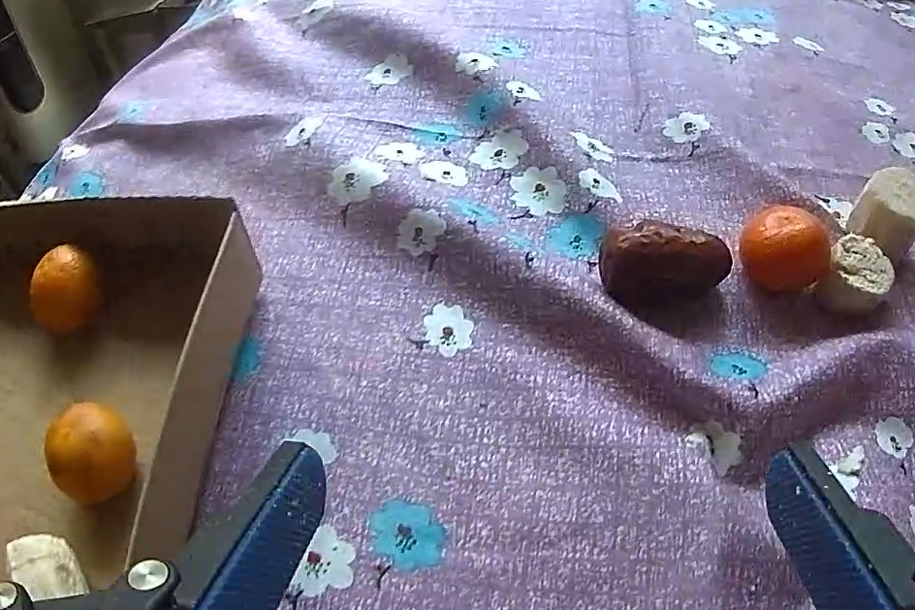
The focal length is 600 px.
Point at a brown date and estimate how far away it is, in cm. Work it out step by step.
Pixel: (647, 264)
Edge pixels: (665, 222), (665, 303)
Apparent span = 303 - 222 = 81 px
True span ≈ 2.9 cm
Depth = focal length × true span / apparent span = 600 × 2.9 / 81 = 21.5 cm
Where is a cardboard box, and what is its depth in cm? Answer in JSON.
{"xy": [120, 361], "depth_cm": 18.3}
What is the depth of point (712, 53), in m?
0.33
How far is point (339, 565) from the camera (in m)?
0.16
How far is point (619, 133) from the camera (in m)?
0.28
